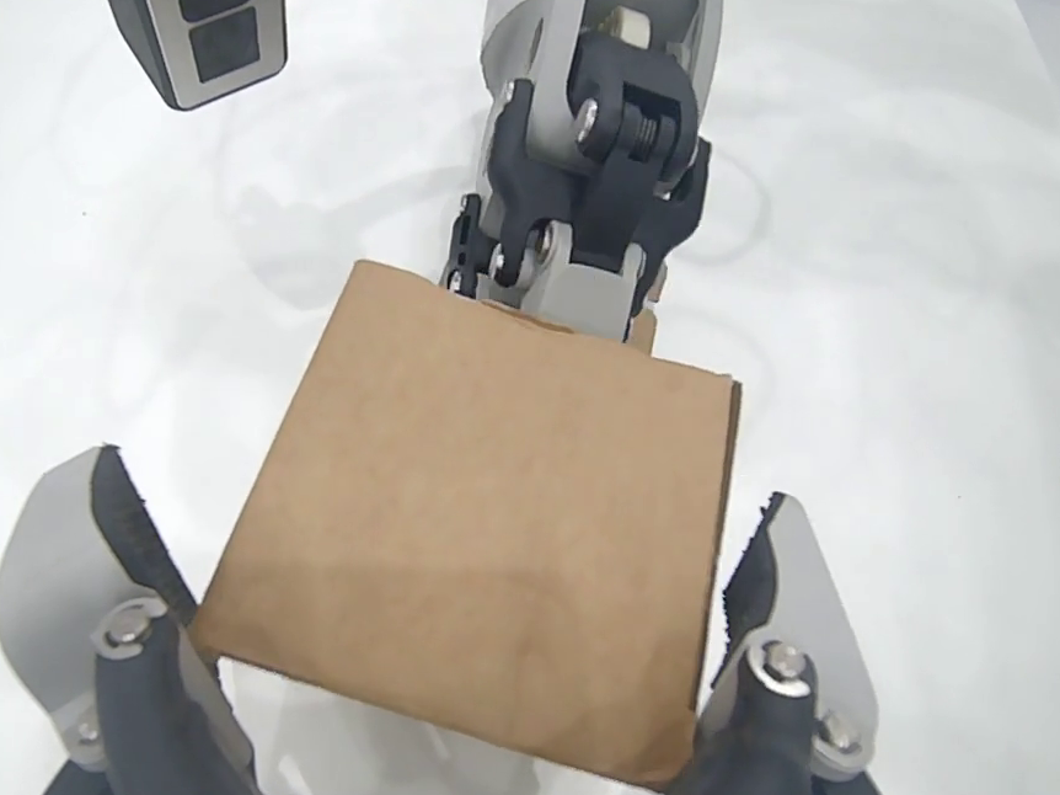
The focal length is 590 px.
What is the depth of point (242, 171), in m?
0.237
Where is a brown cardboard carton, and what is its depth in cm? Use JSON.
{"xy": [476, 535], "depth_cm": 10.5}
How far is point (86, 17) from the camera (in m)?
0.267
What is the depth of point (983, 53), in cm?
33.2
